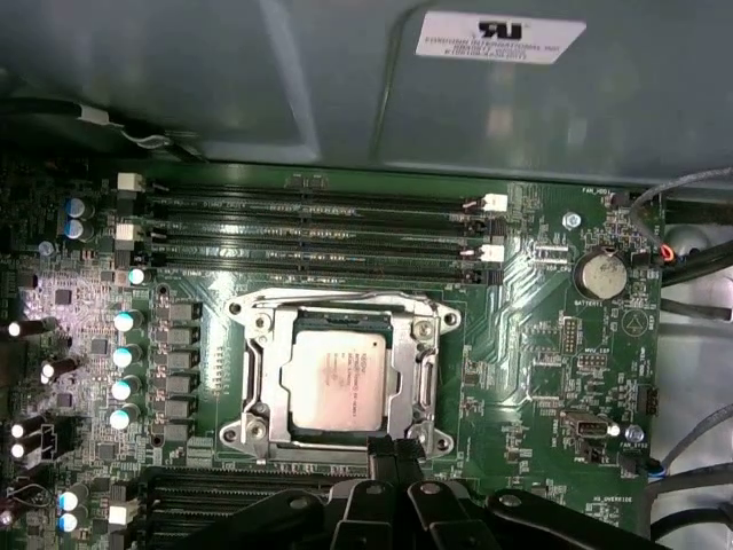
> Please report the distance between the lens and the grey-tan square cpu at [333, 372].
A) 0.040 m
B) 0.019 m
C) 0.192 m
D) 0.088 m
C
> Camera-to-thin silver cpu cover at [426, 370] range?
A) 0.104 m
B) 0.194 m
B
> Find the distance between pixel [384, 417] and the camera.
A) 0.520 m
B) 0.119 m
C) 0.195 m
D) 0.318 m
C
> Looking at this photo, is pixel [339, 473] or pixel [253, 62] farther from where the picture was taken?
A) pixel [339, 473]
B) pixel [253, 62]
A
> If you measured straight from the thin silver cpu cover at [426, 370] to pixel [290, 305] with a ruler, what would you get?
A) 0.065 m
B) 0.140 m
A
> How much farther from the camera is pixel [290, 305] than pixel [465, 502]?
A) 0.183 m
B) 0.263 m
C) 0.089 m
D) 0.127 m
C
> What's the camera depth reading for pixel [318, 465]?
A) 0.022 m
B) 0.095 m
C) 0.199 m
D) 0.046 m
C
